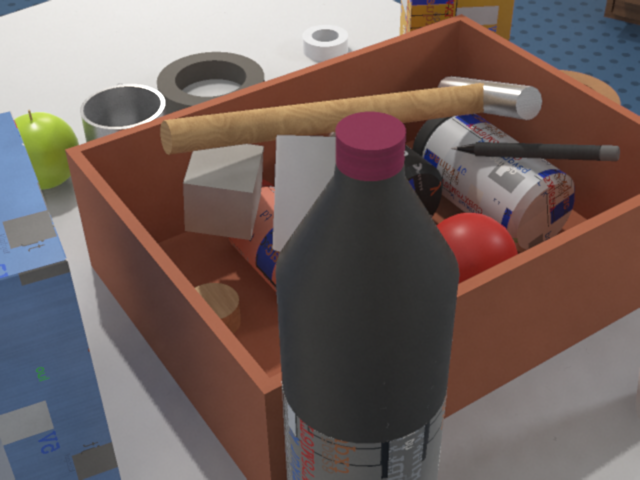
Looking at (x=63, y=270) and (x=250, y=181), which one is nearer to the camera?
(x=63, y=270)

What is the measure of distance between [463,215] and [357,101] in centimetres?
12.3

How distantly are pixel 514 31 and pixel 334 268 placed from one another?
2227mm

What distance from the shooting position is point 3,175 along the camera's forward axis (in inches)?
21.83

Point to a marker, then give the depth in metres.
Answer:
[542, 151], 0.766 metres

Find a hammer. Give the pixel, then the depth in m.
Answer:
[333, 111], 0.734 m

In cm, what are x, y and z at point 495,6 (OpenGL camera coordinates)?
(17.1, 22.7, -91.9)

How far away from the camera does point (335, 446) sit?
1.561 feet

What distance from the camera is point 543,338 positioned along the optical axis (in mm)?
697

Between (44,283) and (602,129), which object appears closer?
(44,283)

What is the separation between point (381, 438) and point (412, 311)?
0.081 m

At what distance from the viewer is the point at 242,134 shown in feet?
2.300

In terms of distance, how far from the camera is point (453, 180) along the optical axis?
817 millimetres

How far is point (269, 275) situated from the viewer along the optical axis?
74.3cm

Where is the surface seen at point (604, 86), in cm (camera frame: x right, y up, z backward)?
(29.5, 15.9, -98.1)

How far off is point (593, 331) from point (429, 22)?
35.7 cm

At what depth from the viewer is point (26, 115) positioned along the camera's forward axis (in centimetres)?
87.2

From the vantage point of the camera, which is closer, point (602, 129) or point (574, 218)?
point (602, 129)

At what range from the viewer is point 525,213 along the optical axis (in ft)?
2.518
